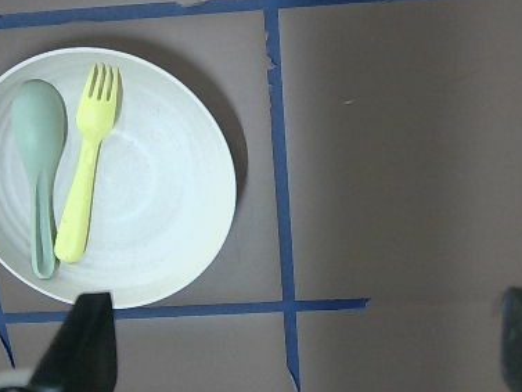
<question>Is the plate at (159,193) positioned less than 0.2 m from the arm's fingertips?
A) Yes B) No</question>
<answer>B</answer>
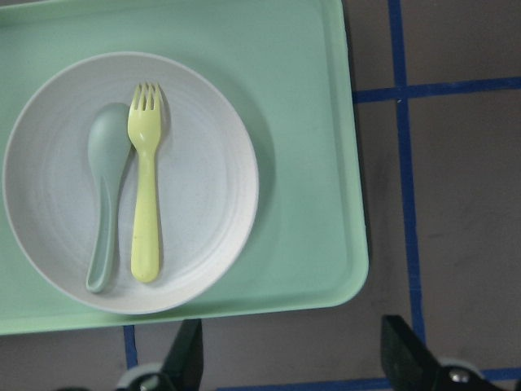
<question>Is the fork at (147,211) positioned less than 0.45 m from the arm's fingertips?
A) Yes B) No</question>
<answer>A</answer>
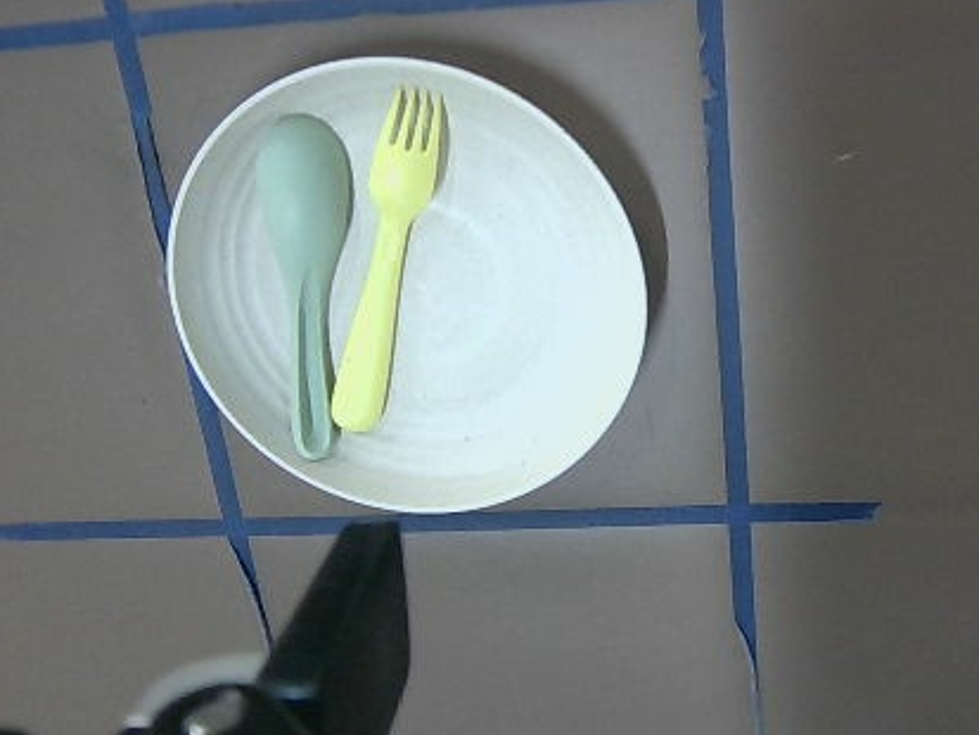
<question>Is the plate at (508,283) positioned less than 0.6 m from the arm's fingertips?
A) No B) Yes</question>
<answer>B</answer>
